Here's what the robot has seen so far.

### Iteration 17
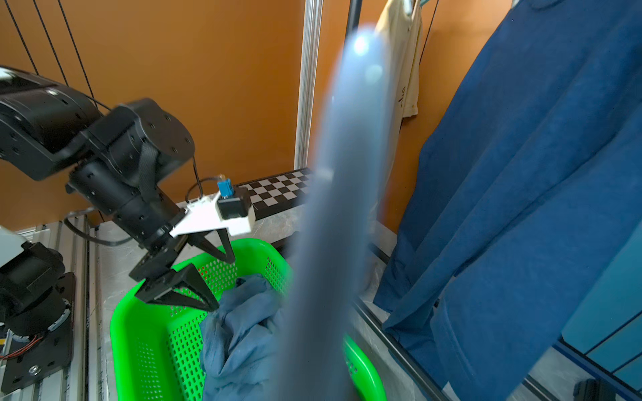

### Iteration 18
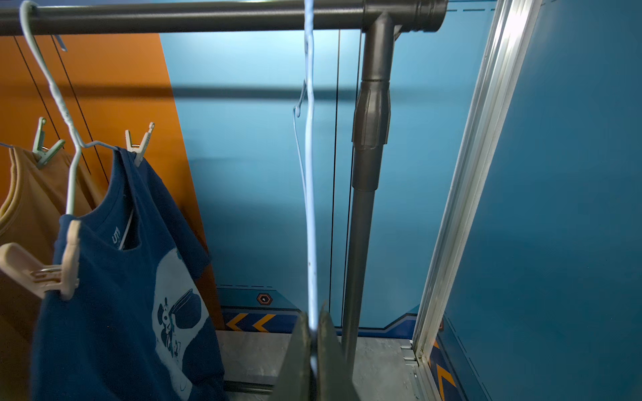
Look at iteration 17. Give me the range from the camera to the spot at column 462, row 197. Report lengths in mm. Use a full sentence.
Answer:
The spot at column 462, row 197 lies at roughly 264 millimeters from the camera.
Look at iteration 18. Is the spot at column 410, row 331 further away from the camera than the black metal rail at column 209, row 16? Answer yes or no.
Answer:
yes
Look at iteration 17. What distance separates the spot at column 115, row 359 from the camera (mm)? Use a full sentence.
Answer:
The distance from the camera to the spot at column 115, row 359 is 283 millimeters.
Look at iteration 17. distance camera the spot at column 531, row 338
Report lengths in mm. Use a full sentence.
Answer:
The distance from the camera to the spot at column 531, row 338 is 138 millimeters.
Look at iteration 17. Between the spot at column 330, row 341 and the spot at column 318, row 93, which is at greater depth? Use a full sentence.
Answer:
For the spot at column 330, row 341 versus the spot at column 318, row 93, the deeper object is the spot at column 318, row 93.
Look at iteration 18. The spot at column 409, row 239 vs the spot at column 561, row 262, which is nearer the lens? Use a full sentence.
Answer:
From the camera's viewpoint, the closer of the spot at column 409, row 239 and the spot at column 561, row 262 is the spot at column 561, row 262.
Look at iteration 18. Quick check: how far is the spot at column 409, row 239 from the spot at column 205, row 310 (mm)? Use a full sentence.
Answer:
The distance of the spot at column 409, row 239 from the spot at column 205, row 310 is about 495 millimeters.
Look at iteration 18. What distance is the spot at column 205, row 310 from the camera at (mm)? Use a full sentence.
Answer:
The estimated depth of the spot at column 205, row 310 from the camera is 487 millimeters.
